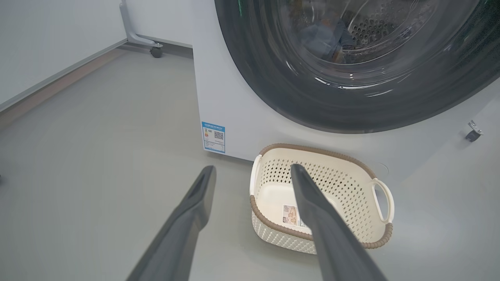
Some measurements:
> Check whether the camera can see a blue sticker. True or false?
true
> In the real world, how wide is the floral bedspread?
This photo doesn't show any floral bedspread.
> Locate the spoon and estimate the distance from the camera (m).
No spoon in view, so I can't say.
